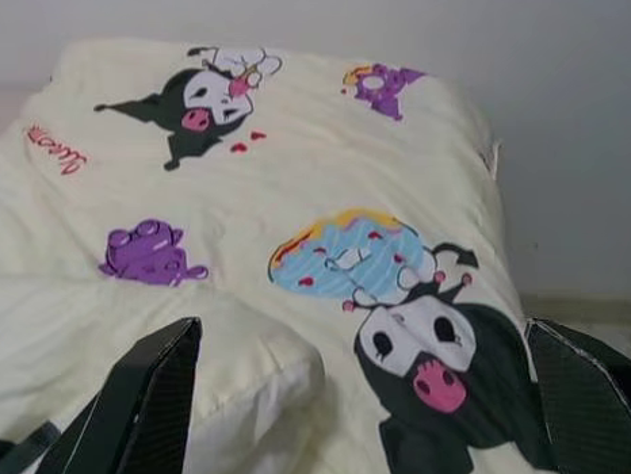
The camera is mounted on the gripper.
What depth does the camera see the surface at [443, 99] at? 26.7 inches
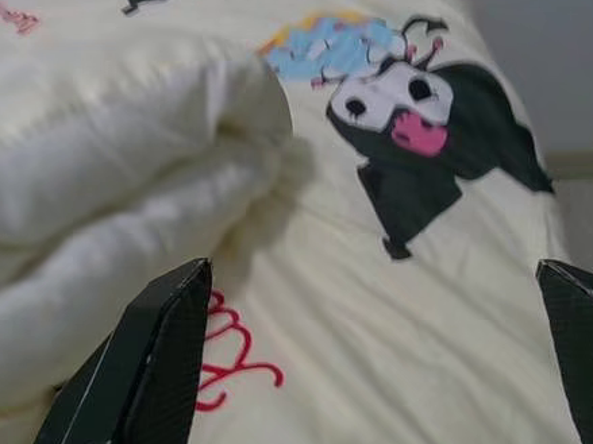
What depth does the camera see the surface at [412, 130] at? 14.6 inches
